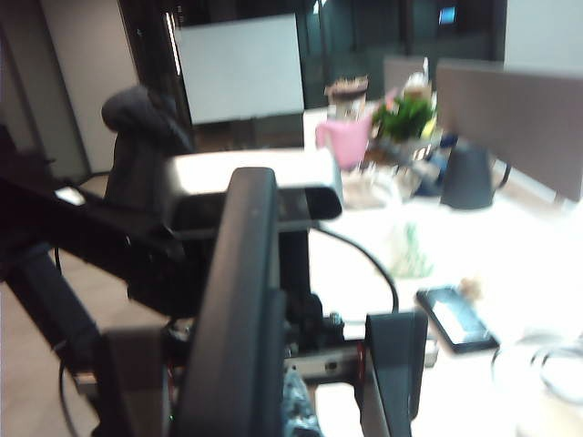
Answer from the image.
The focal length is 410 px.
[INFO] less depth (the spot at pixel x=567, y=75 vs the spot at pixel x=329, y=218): The spot at pixel x=329, y=218
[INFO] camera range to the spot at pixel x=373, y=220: 120 cm
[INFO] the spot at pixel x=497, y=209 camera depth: 117 cm
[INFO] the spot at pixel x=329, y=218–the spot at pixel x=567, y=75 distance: 116 cm
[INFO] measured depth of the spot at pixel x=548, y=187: 120 cm
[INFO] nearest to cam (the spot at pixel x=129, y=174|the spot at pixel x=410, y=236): The spot at pixel x=410, y=236
